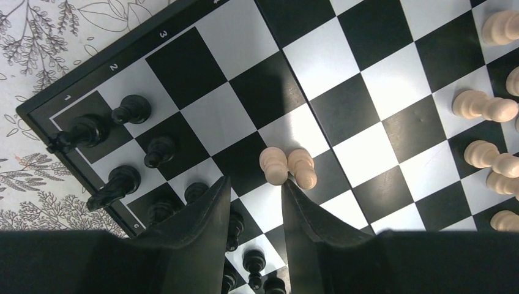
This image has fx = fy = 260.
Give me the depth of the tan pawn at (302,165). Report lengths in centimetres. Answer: ~14.3 cm
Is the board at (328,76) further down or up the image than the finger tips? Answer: up
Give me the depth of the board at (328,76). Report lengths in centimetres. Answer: ~14.3 cm
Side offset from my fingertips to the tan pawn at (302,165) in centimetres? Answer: right by 2.4 cm
